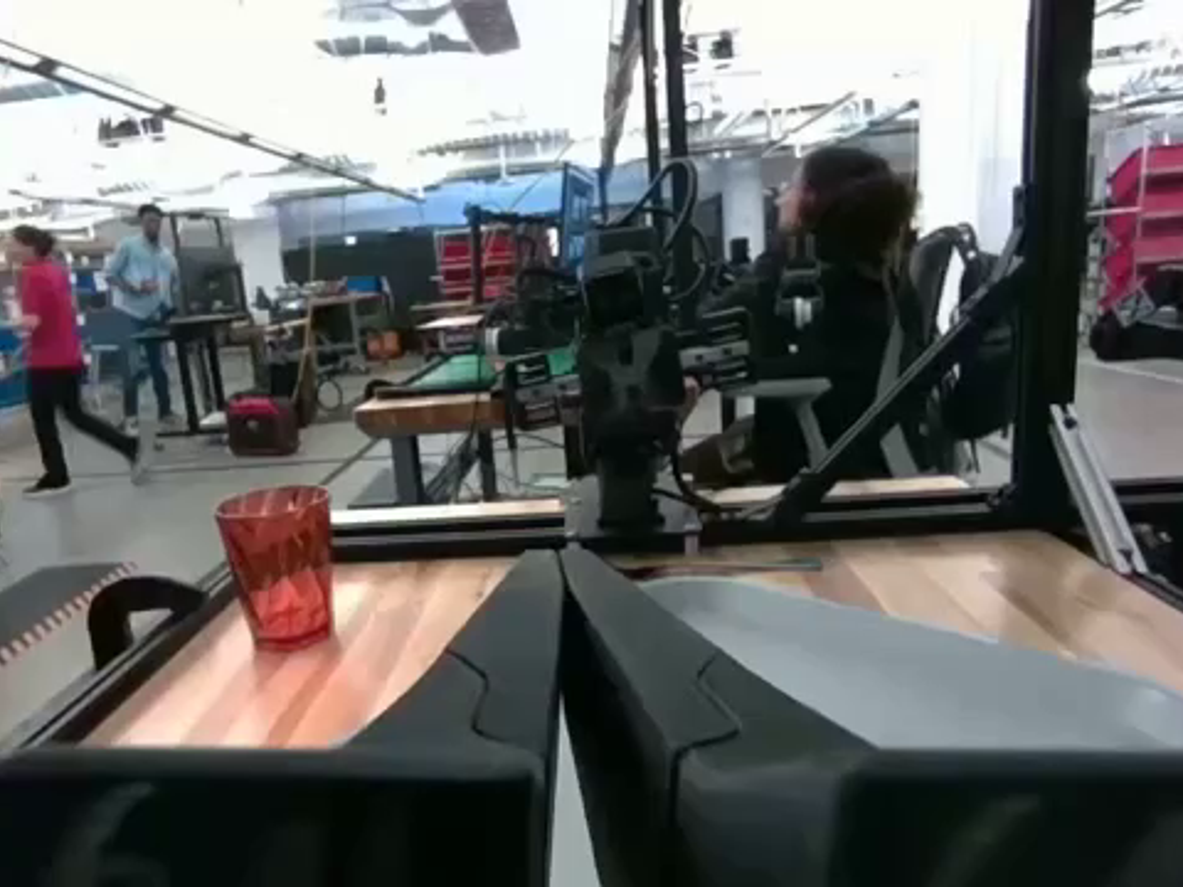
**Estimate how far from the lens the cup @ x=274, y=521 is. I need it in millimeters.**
approximately 609 mm

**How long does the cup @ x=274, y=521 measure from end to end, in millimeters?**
approximately 131 mm

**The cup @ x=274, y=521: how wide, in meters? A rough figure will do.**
approximately 0.07 m

